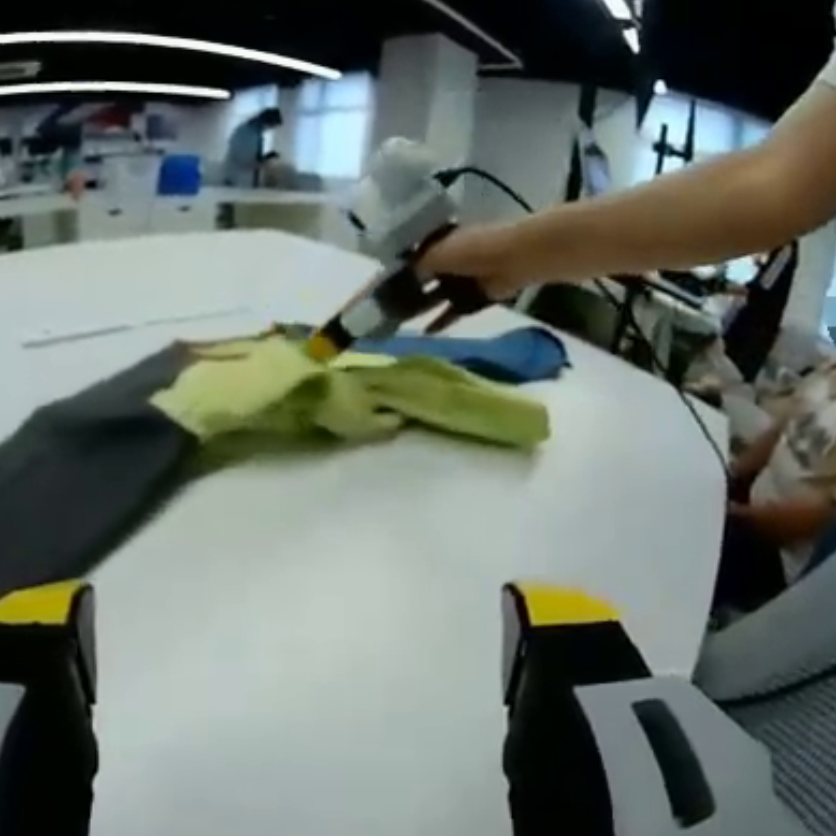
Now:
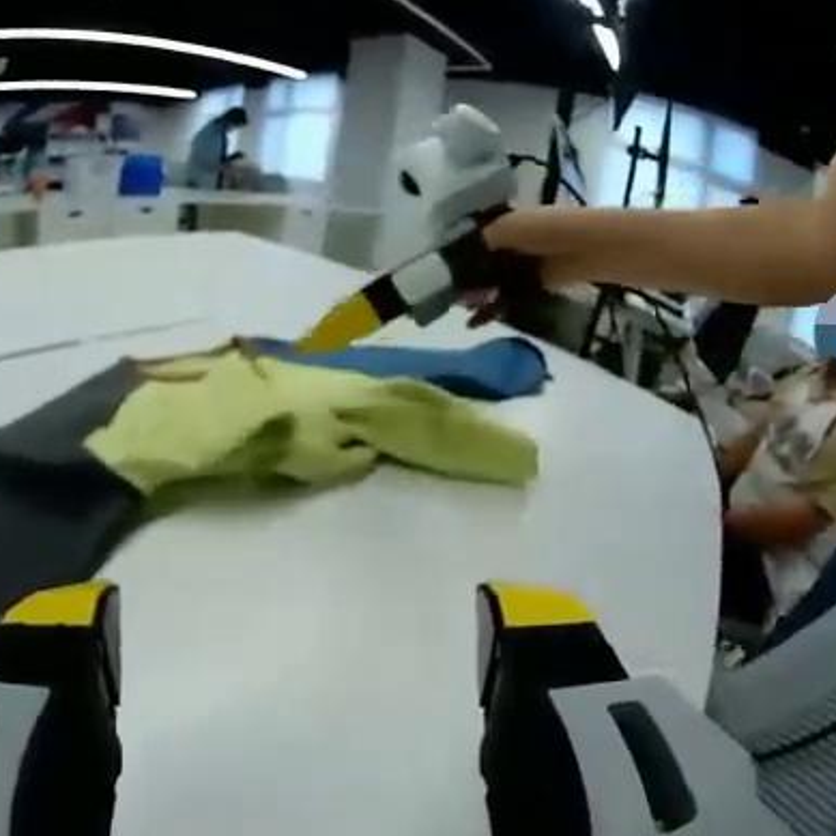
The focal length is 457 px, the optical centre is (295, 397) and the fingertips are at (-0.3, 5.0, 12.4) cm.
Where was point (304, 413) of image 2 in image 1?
[339, 385]
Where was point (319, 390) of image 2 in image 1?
[352, 368]
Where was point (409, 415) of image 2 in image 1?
[433, 388]
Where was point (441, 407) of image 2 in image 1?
[463, 382]
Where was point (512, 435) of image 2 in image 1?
[526, 404]
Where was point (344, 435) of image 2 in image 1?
[375, 403]
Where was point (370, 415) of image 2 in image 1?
[398, 388]
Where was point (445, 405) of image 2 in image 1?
[467, 381]
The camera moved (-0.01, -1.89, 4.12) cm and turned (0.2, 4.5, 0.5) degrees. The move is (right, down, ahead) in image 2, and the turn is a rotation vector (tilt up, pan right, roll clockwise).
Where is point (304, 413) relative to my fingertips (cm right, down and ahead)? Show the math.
In image 1: (339, 385)
Lens distortion: small
With the camera's turn undone = (339, 385) rotated by (-0.2, -4.5, -0.5) degrees = (303, 386)
Disparity in y = 386 − 413 = -27 px
Pixels from centre = 386 − 397 = -11 px
Depth = (focal length × move down − pixels from centre × move ahead) ÷ disparity = (457 × (-1.89) − (-11) × 4.12) ÷ (-27) = (-863.73 − (-45.32)) ÷ (-27) = -818.41 ÷ (-27) = 30.3 cm
Right of the camera = (x − centre x) × depth ÷ focal length = (304 − 295) × 30.3 ÷ 457 = 0.6 cm
Down from the camera = (y − centre y) × depth ÷ focal length = (413 − 397) × 30.3 ÷ 457 = 1.1 cm
Offset = (right, down, depth) − fingertips = (0.6, 1.1, 30.3) − (-0.3, 5.0, 12.4) = (0.9, -3.9, 17.9) cm
Between the fingers? no
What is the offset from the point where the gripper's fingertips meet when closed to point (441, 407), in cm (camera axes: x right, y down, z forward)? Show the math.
In image 1: (463, 382)
Lens distortion: too large to triangulate
Depth by eye ≈ 31.0 cm
Right of the camera ≈ 10.3 cm
Down from the camera ≈ 0.7 cm
Offset = (right, down, depth) − fingertips = (10.3, 0.7, 31.0) − (-0.3, 5.0, 12.4) = (10.6, -4.3, 18.6) cm
Between the fingers? no
